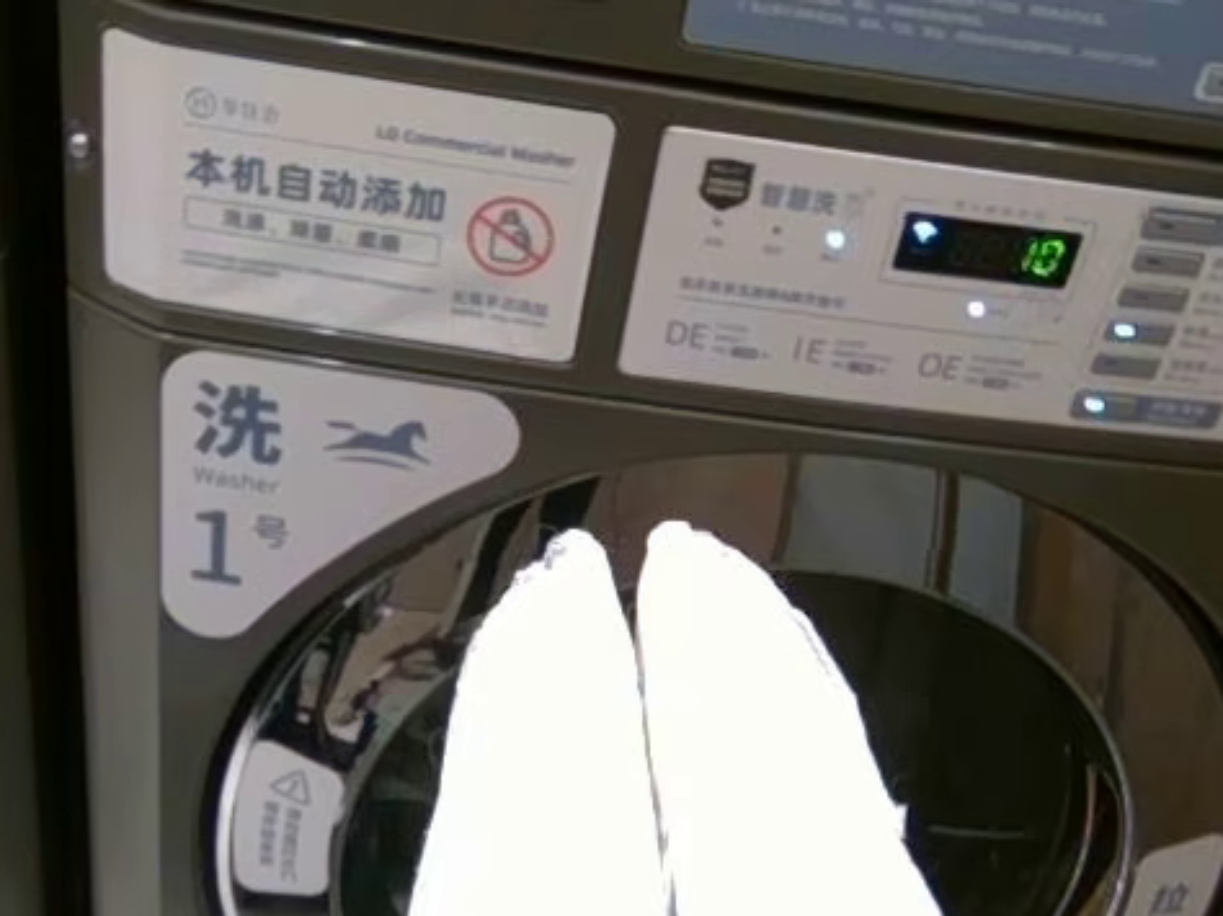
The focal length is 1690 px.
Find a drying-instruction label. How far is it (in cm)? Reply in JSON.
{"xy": [352, 205], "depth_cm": 63.7}
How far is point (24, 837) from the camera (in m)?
0.93
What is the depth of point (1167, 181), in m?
0.62
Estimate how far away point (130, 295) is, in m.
0.67
